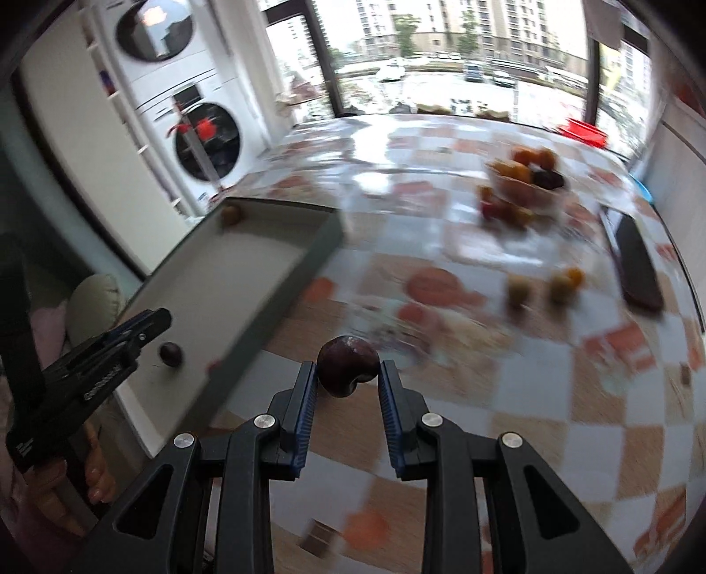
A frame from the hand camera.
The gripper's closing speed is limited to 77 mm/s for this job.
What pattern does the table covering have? Checkered squares with printed pictures
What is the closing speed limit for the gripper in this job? The closing speed limit is 77 mm/s.
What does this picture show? A black gripper holds a dark, shiny round fruit over a table by a window, with a shallow tray, more fruit and a phone nearby.
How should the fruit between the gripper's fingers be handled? Grip it gently so that its skin isn't bruised or split.
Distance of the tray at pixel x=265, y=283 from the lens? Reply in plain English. From the viewpoint of this photo, the tray at pixel x=265, y=283 is 27.3 centimetres away.
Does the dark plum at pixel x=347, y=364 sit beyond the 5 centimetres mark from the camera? Yes
